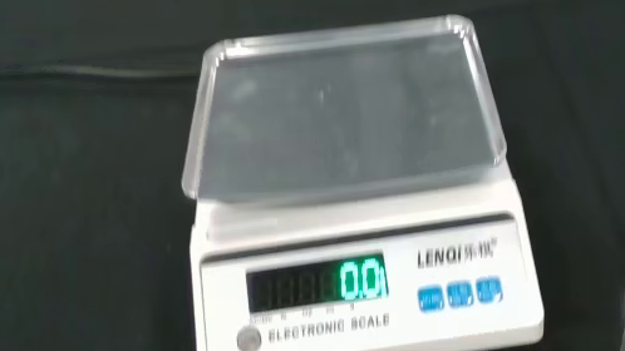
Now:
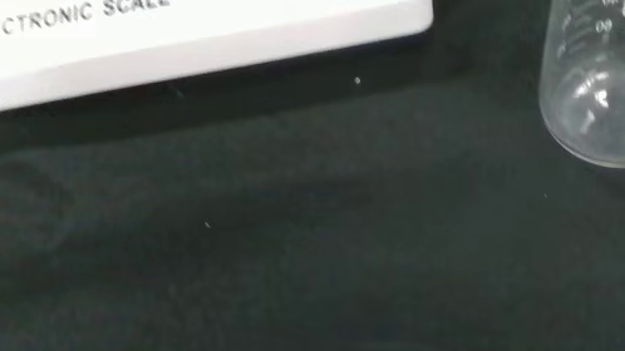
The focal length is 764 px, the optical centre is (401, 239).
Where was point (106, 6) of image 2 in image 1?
[352, 323]
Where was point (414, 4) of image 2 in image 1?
[533, 328]
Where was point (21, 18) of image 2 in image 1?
[303, 329]
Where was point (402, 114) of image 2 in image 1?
out of view
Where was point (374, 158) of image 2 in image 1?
out of view
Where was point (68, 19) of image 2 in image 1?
[330, 331]
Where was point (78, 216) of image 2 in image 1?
out of view
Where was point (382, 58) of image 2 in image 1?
out of view
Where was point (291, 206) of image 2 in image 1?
out of view
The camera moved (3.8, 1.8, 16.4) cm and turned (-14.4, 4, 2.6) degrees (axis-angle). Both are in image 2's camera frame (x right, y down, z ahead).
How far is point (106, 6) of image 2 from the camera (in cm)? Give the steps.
Match in image 1: (352, 323)
Lens distortion: small
Corrected for the turn = (352, 323) rotated by (14.4, -4, -2.6) degrees = (297, 133)
Shift in x = 297 - 106 = 191 px
Pixels from centre = 297 - 401 = -104 px
Depth = (focal length * move right - pixels from centre * move ahead) / shift = (764 * 3.8 - (-104) * 16.4) / 191 = (2903.2 - (-1705.6)) / 191 = 4608.8 / 191 = 24.1 cm
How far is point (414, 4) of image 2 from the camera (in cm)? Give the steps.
Match in image 1: (533, 328)
Lens distortion: small
Corrected for the turn = (533, 328) rotated by (14.4, -4, -2.6) degrees = (478, 130)
Shift in y = 130 - 4 = 126 px
Pixels from centre = 130 - 239 = -109 px
Depth = (focal length * move down - pixels from centre * move ahead) / shift = (764 * 1.8 - (-109) * 16.4) / 126 = (1375.2 - (-1787.6)) / 126 = 3162.8 / 126 = 25.1 cm
